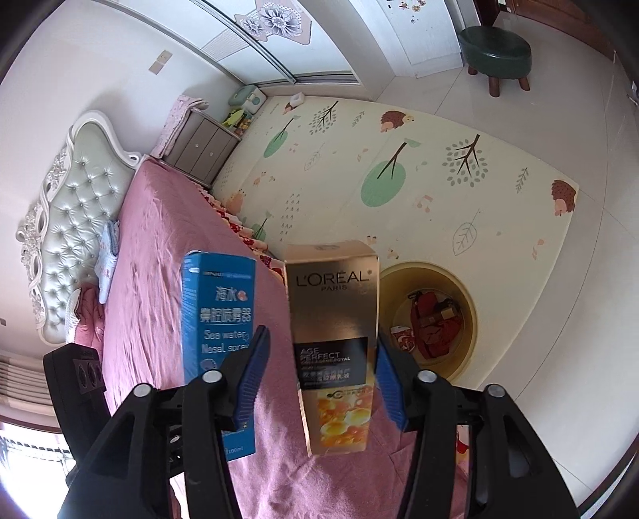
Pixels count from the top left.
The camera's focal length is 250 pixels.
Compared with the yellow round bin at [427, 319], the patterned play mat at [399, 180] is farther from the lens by 17.5 centimeters.
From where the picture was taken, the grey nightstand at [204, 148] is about 140.0 centimeters away.
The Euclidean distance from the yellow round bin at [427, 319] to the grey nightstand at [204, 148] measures 164.2 centimeters.
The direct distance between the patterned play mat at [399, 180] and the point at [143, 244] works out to 101.0 centimeters.
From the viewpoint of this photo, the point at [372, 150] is 91.9 centimeters away.
